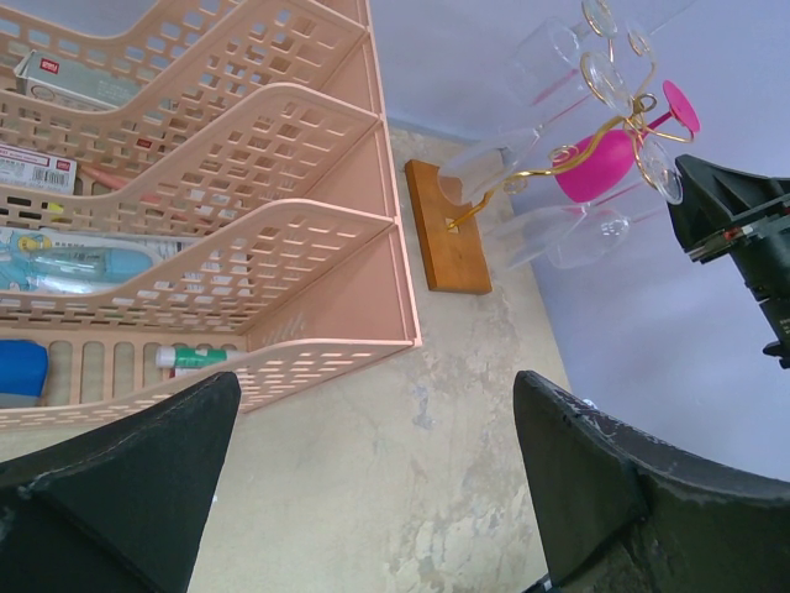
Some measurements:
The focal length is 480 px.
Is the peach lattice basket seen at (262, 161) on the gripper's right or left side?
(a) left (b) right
(a)
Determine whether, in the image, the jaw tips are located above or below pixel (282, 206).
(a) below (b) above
(a)
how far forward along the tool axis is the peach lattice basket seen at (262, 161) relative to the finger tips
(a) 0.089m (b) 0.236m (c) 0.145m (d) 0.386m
(b)
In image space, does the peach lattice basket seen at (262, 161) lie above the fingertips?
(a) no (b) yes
(b)
